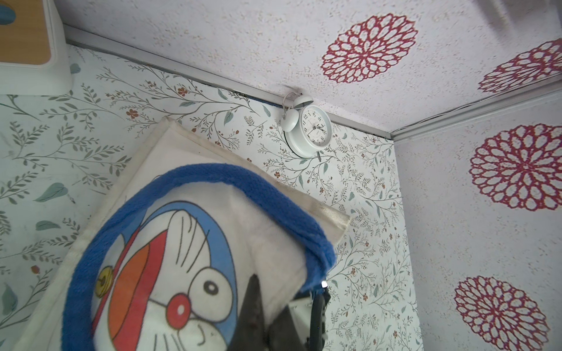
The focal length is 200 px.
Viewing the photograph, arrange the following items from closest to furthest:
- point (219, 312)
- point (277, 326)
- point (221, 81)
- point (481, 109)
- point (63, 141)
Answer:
point (277, 326) < point (219, 312) < point (63, 141) < point (221, 81) < point (481, 109)

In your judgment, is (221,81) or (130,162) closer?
(130,162)

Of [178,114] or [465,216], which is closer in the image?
[178,114]

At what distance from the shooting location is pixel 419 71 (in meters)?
0.438

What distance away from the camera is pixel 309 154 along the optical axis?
447 millimetres

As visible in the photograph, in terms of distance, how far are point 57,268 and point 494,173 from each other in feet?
3.177

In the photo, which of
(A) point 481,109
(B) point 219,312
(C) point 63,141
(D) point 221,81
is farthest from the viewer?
(A) point 481,109

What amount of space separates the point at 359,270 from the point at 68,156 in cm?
61.7

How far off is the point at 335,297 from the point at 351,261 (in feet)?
0.303

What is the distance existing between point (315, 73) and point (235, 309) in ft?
1.442

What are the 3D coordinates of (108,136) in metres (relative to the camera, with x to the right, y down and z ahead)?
(-0.237, -0.052, 0.290)

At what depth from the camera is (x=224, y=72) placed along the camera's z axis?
40.8cm

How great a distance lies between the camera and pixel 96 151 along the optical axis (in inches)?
11.07

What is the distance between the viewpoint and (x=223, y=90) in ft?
1.294

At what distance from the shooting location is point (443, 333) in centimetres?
62.4

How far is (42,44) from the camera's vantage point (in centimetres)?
22.8

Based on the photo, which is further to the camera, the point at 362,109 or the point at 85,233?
the point at 362,109

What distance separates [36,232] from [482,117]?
1010mm

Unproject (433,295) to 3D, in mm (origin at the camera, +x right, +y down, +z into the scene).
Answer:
(551, 380, 653)

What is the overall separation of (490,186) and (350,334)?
22.00 inches

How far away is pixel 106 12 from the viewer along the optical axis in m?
0.285

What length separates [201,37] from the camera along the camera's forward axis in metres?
0.334

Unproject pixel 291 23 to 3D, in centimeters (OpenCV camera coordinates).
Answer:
(3.7, -22.6, 31.4)
